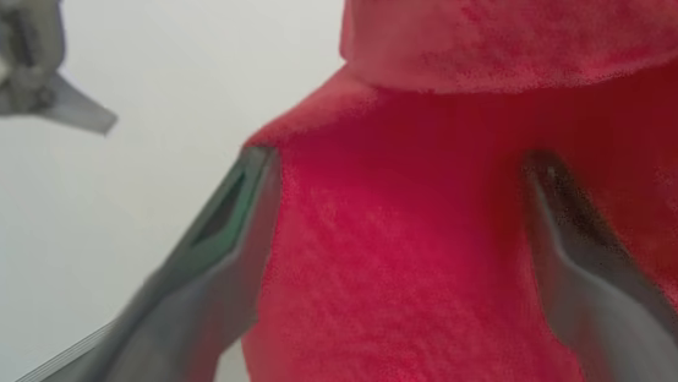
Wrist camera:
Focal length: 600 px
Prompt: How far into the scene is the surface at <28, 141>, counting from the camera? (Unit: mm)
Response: about 484 millimetres

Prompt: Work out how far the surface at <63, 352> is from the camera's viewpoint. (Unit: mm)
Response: about 606 millimetres

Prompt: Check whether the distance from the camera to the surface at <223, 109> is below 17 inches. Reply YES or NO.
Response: NO

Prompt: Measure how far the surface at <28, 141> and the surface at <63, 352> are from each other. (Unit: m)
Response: about 0.227 metres

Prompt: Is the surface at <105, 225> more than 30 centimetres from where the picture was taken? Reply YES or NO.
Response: YES

